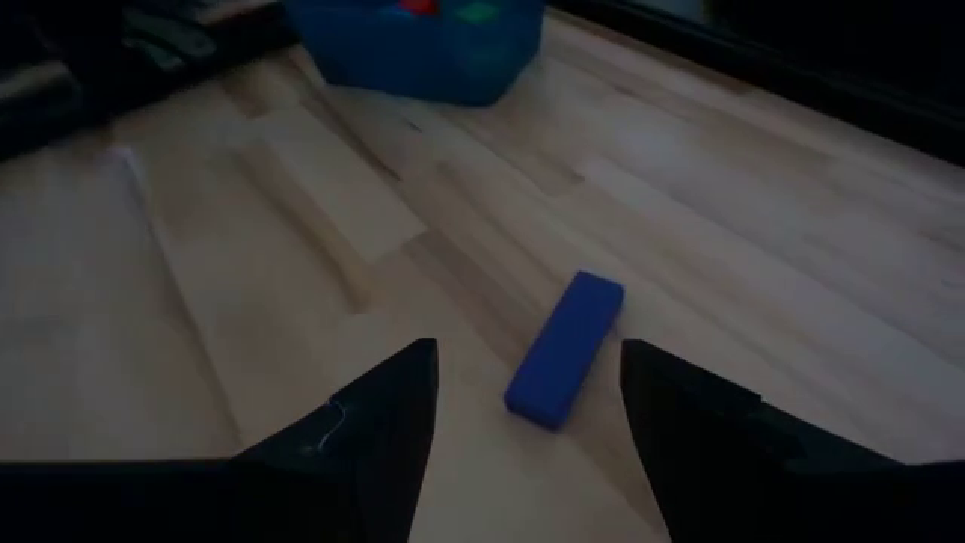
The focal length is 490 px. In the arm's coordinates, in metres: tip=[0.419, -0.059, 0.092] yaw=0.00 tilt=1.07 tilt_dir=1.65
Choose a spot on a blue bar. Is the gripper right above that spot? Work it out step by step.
Blue bar: pixel (566, 346)
Where the gripper would land: (554, 493)
Error right in the picture ≈ 0.010 m
Error up in the picture ≈ 0.055 m
Picture right, in the arm's axes = (cos(yaw), sin(yaw)) = (cos(0.00), sin(0.00)) = (1.000, 0.000)
Picture up, in the arm's axes = (-sin(yaw), cos(yaw)) = (0.000, 1.000)
Move = error right × picture right + error up × picture up = 0.010 × (1.000, 0.000) + 0.055 × (0.000, 1.000) = (0.010, 0.055) m
Target = tip + move = (0.419, -0.059) + (0.010, 0.055) = (0.429, -0.004) m
Length of the move = √(0.010² + 0.055²) = 0.056 m
Lined up (within 0.02 m)? 0.056 ≥ 0.02, so no
